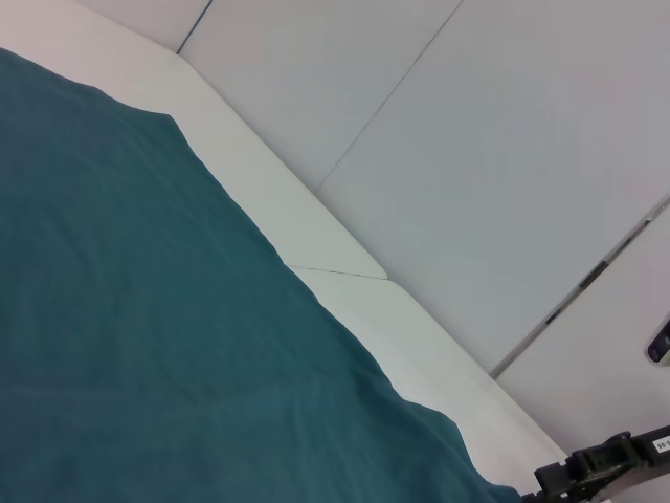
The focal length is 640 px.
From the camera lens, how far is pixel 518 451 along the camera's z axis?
667 mm

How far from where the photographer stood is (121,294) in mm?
410

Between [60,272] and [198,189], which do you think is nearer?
[60,272]

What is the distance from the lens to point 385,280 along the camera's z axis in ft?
2.81

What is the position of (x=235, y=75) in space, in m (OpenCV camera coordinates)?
(-0.153, -0.296, 1.053)

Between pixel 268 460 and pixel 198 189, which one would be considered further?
pixel 198 189

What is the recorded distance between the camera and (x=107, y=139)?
593mm

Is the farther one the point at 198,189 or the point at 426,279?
the point at 426,279

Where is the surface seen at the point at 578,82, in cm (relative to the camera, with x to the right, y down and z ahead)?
(30.2, -21.1, 77.9)

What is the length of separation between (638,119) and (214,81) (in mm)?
654

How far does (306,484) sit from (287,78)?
0.75 meters

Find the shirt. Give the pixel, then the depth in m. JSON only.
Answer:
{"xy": [158, 335], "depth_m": 0.399}

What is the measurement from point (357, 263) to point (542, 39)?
0.36 metres

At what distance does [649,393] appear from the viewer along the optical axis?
0.74 meters

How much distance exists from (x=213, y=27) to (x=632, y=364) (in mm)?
812

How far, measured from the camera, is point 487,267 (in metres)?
0.83

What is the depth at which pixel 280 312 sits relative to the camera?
54.3cm

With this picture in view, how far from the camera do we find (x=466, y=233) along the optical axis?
2.785 feet
